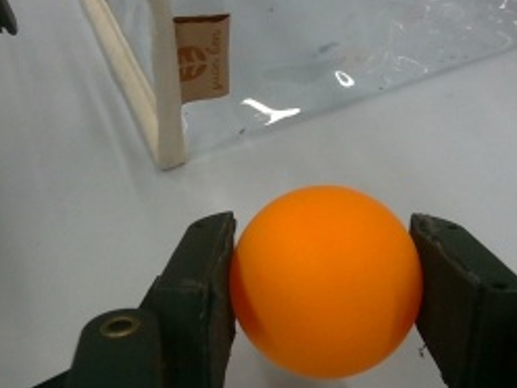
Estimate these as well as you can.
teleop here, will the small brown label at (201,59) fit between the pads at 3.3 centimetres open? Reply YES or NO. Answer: YES
